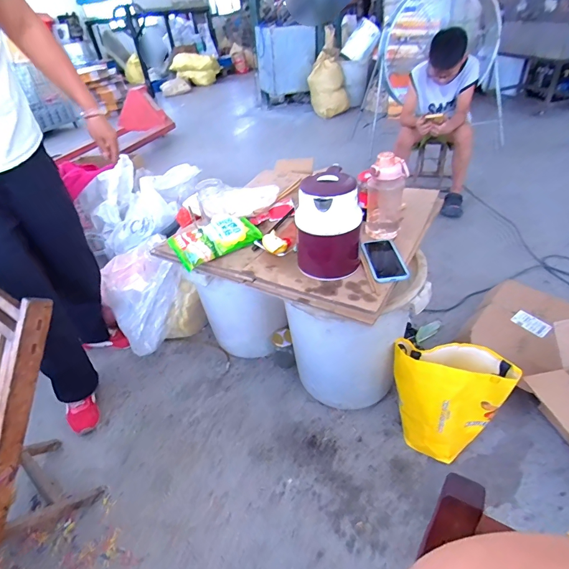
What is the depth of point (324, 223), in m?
0.785
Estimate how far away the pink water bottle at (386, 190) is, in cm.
92.4
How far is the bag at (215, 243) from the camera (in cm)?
101.0
